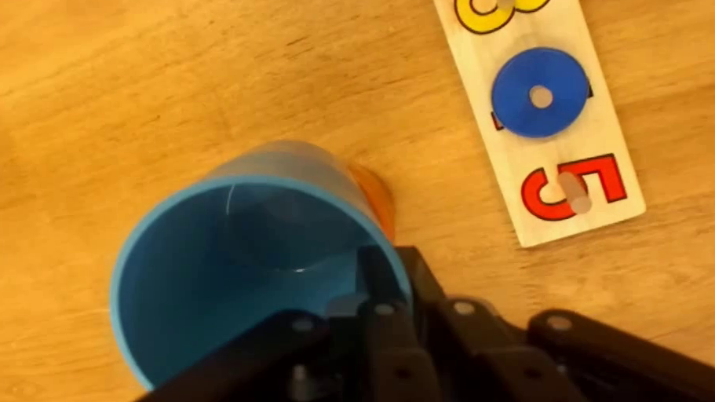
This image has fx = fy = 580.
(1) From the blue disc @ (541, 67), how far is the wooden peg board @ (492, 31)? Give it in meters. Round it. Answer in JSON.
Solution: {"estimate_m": 0.03}
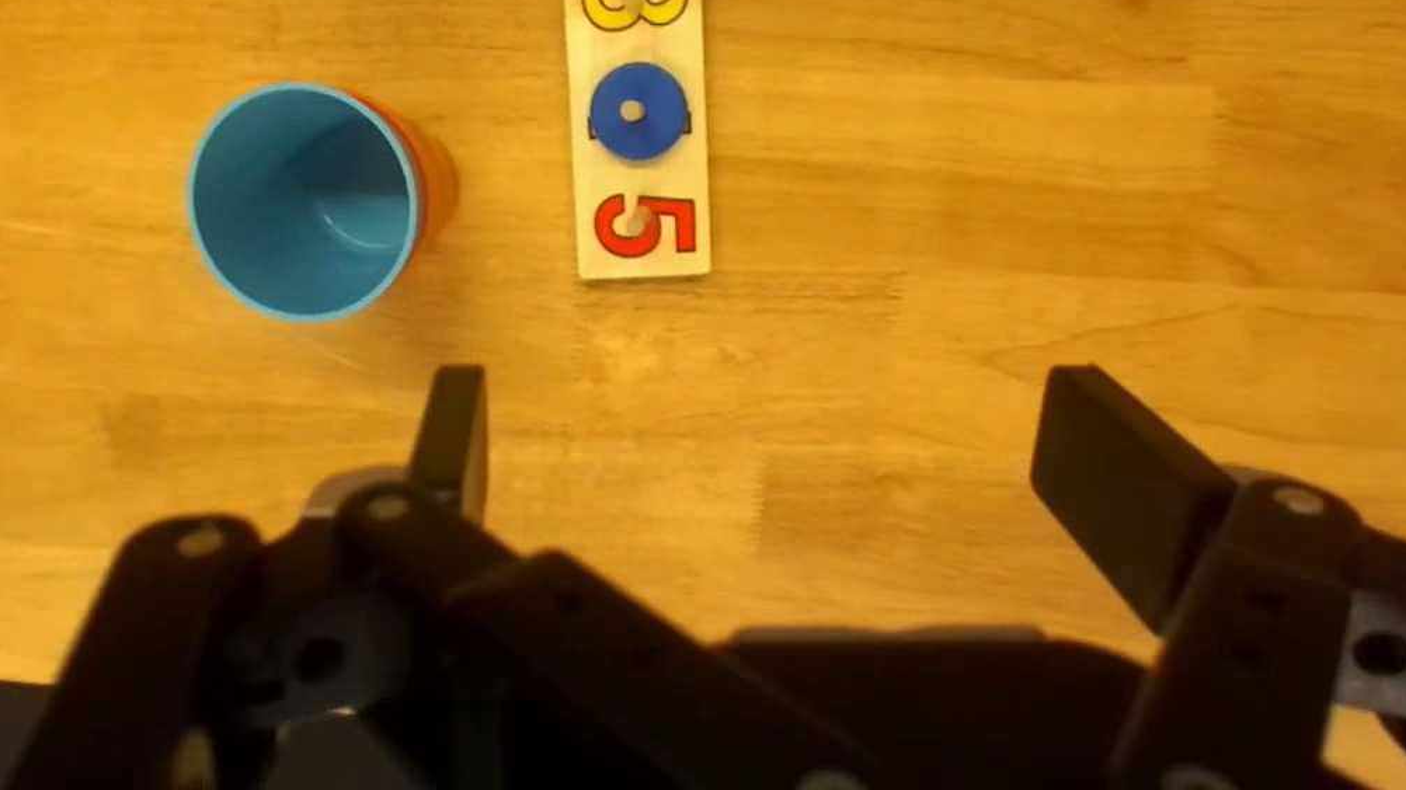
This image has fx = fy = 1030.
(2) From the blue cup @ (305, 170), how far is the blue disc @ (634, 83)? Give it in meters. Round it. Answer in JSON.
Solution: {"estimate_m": 0.14}
